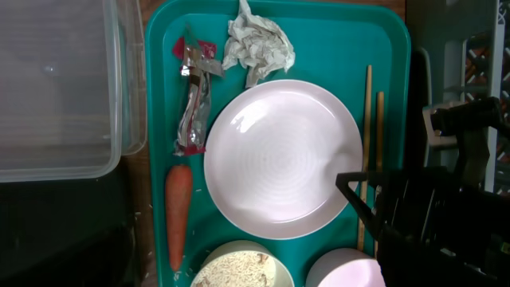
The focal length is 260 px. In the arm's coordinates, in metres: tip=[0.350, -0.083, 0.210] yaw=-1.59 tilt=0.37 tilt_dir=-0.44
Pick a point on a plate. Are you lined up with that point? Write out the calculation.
Plate: at (284, 139)
Where the gripper would land: (227, 152)
Offset right in the picture ~ 0.069 m
Offset up in the picture ~ 0.013 m
Picture right, in the arm's axes = (cos(yaw), sin(yaw)) = (cos(-1.59), sin(-1.59)) = (-0.019, -1.000)
Picture up, in the arm's axes = (-sin(yaw), cos(yaw)) = (1.000, -0.019)
Move = offset right * picture right + offset up * picture up = 0.069 * (-0.019, -1.000) + 0.013 * (1.000, -0.019) = (0.012, -0.069) m
New position = tip + move = (0.350, -0.083) + (0.012, -0.069) = (0.362, -0.152) m
Distance to move = sqrt(0.012**2 + (-0.069)**2) = 0.070 m
Lined up (within 0.02 m)? 0.070 >= 0.02, so no
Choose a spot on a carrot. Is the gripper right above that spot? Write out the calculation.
Carrot: at (179, 178)
Where the gripper would land: (227, 152)
Offset right in the picture ~ -0.052 m
Offset up in the picture ~ -0.025 m
Picture right, in the arm's axes = (cos(yaw), sin(yaw)) = (cos(-1.59), sin(-1.59)) = (-0.019, -1.000)
Picture up, in the arm's axes = (-sin(yaw), cos(yaw)) = (1.000, -0.019)
Move = offset right * picture right + offset up * picture up = -0.052 * (-0.019, -1.000) + (-0.025) * (1.000, -0.019) = (-0.024, 0.052) m
New position = tip + move = (0.350, -0.083) + (-0.024, 0.052) = (0.326, -0.031) m
Distance to move = sqrt((-0.024)**2 + 0.052**2) = 0.057 m
Lined up (within 0.02 m)? 0.057 >= 0.02, so no
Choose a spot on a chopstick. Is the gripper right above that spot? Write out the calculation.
Chopstick: at (369, 68)
Where the gripper would land: (227, 152)
Offset right in the picture ~ 0.174 m
Offset up in the picture ~ 0.100 m
Picture right, in the arm's axes = (cos(yaw), sin(yaw)) = (cos(-1.59), sin(-1.59)) = (-0.019, -1.000)
Picture up, in the arm's axes = (-sin(yaw), cos(yaw)) = (1.000, -0.019)
Move = offset right * picture right + offset up * picture up = 0.174 * (-0.019, -1.000) + 0.100 * (1.000, -0.019) = (0.097, -0.176) m
New position = tip + move = (0.350, -0.083) + (0.097, -0.176) = (0.447, -0.259) m
Distance to move = sqrt(0.097**2 + (-0.176)**2) = 0.201 m
Lined up (within 0.02 m)? 0.201 >= 0.02, so no
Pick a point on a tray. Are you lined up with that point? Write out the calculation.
Tray: at (346, 37)
Where the gripper would land: (227, 152)
Offset right in the picture ~ 0.142 m
Offset up in the picture ~ 0.138 m
Picture right, in the arm's axes = (cos(yaw), sin(yaw)) = (cos(-1.59), sin(-1.59)) = (-0.019, -1.000)
Picture up, in the arm's axes = (-sin(yaw), cos(yaw)) = (1.000, -0.019)
Move = offset right * picture right + offset up * picture up = 0.142 * (-0.019, -1.000) + 0.138 * (1.000, -0.019) = (0.135, -0.145) m
New position = tip + move = (0.350, -0.083) + (0.135, -0.145) = (0.485, -0.228) m
Distance to move = sqrt(0.135**2 + (-0.145)**2) = 0.198 m
Lined up (within 0.02 m)? 0.198 >= 0.02, so no
